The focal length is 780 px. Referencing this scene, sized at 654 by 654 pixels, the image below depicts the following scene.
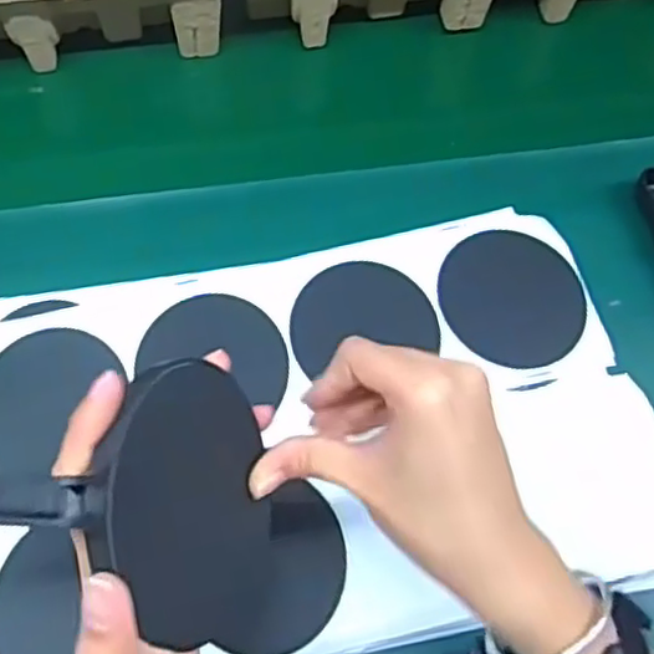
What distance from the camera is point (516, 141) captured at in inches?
28.69

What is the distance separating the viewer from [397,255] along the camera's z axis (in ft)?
1.739

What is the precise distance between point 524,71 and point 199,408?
0.514m

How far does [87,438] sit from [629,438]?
0.355 meters

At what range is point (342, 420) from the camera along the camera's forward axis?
1.266 ft

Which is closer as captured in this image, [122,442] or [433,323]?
[122,442]

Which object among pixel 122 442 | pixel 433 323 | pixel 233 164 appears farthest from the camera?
pixel 233 164

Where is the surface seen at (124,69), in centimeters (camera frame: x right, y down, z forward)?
(-17.7, -22.4, 63.3)

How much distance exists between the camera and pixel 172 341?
0.502m

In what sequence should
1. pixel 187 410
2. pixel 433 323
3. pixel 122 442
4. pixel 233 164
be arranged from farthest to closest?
pixel 233 164 → pixel 433 323 → pixel 187 410 → pixel 122 442

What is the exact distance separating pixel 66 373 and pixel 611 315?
1.173 feet

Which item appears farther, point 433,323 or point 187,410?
point 433,323

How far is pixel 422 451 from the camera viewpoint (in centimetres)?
32.6

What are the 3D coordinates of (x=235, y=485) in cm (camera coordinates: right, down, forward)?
(-3.9, 6.1, 33.7)

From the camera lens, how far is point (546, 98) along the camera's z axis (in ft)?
2.331

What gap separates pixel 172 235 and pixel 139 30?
0.617ft

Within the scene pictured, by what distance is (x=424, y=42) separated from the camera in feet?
2.166

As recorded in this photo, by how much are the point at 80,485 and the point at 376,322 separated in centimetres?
27.2

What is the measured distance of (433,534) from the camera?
0.335 metres

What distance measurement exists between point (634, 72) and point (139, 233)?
48.9 centimetres

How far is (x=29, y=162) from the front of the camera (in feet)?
2.229

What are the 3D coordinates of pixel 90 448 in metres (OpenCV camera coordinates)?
(-0.084, 0.040, 0.279)
